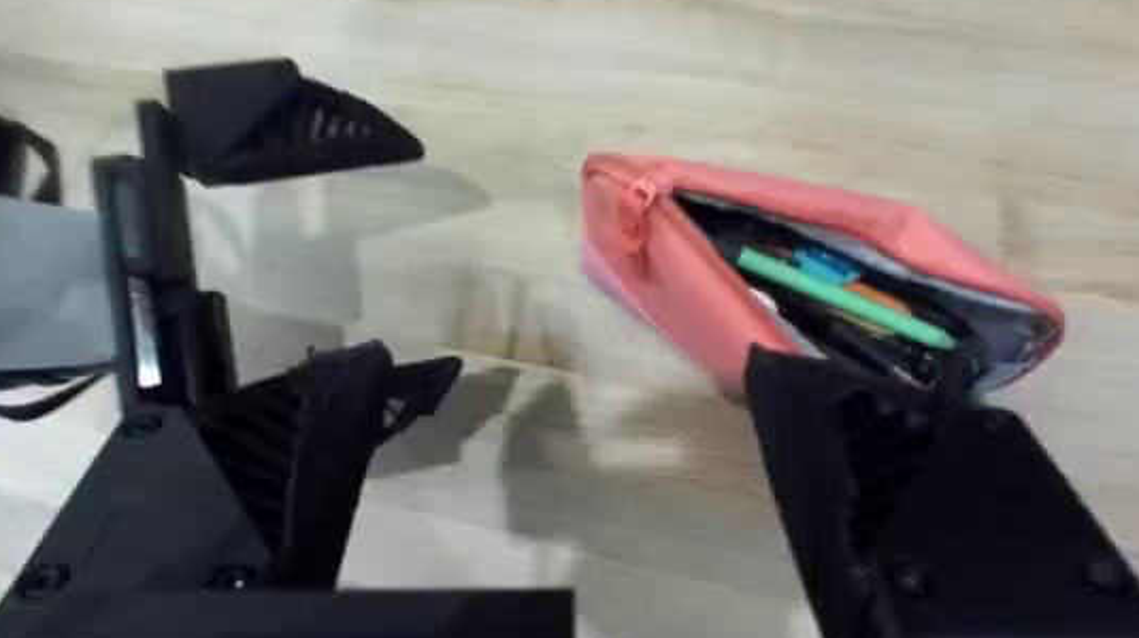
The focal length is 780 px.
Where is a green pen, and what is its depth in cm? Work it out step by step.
Pixel: (754, 262)
Edges: (737, 254), (955, 346)
Apparent size = √((955 - 737)² + (346 - 254)²) = 237 px
True size ≈ 11.2 cm
Depth = focal length × true size / apparent size = 780 × 11.2 / 237 = 36.9 cm
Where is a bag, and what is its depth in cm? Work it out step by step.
Pixel: (797, 266)
Edges: (584, 254), (1060, 336)
Apparent size = √((1060 - 584)² + (336 - 254)²) = 483 px
True size ≈ 22.2 cm
Depth = focal length × true size / apparent size = 780 × 22.2 / 483 = 35.9 cm
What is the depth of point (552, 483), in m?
0.420
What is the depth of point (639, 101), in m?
0.454
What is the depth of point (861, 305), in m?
0.375
